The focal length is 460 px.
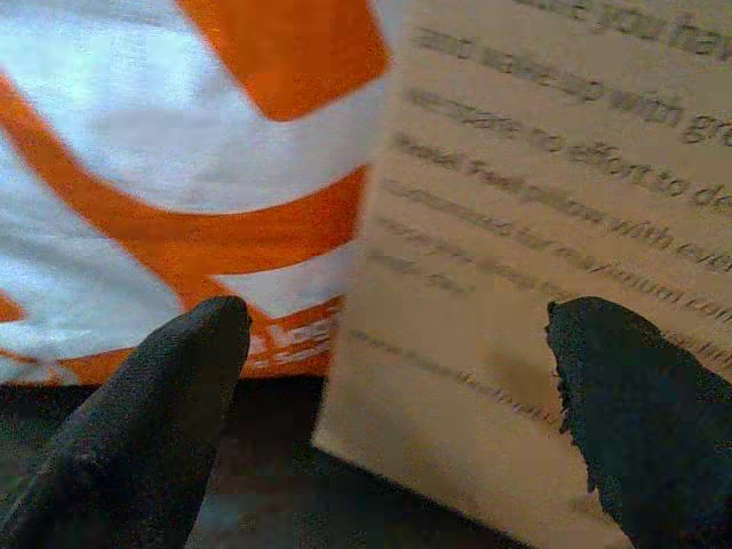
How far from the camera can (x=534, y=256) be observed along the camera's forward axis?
13.9 cm

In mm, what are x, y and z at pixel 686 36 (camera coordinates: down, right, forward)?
(-48, 66, 95)

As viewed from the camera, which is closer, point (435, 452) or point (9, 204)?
point (9, 204)

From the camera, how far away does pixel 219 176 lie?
6.75 inches

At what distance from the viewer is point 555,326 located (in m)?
0.10

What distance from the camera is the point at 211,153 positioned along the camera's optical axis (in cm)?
16.4

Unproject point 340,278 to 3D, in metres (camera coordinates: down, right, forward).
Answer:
(0.005, -0.013, 0.222)

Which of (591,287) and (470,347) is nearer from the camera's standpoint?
(591,287)

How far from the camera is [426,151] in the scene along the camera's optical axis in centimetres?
13.3

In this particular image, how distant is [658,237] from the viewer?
12.2 cm

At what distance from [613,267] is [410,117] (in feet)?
0.23

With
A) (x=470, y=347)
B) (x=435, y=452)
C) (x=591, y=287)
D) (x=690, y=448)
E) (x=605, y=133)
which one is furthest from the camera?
(x=435, y=452)

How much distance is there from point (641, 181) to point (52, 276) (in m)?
0.23

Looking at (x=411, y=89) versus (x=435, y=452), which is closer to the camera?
(x=411, y=89)

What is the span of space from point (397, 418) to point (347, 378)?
3.1 centimetres

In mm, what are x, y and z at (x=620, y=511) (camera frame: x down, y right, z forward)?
(38, 40, 72)

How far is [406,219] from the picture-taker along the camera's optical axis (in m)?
0.15

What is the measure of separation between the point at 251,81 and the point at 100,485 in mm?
127

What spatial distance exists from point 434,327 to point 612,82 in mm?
101

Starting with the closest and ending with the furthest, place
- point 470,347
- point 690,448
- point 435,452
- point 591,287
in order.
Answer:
point 690,448, point 591,287, point 470,347, point 435,452

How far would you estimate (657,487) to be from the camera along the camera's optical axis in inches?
2.57

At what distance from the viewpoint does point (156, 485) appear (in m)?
0.06

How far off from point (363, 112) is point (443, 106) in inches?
1.98
